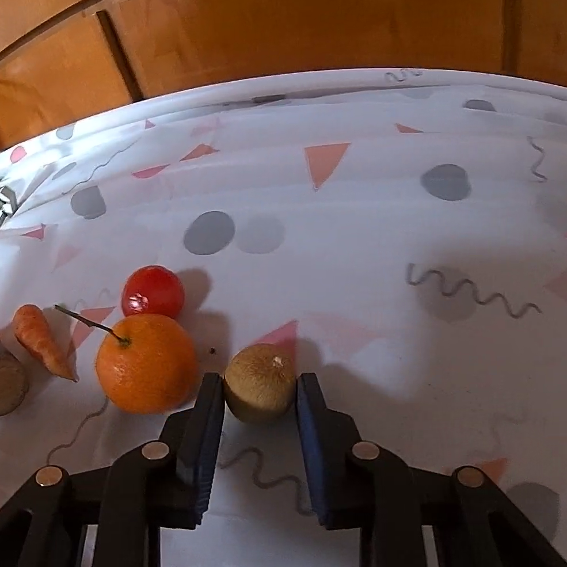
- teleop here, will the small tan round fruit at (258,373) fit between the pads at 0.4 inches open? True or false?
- False
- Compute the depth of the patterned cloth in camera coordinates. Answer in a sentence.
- Its depth is about 5.6 inches.
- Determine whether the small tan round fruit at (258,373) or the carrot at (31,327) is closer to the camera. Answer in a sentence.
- That's the small tan round fruit.
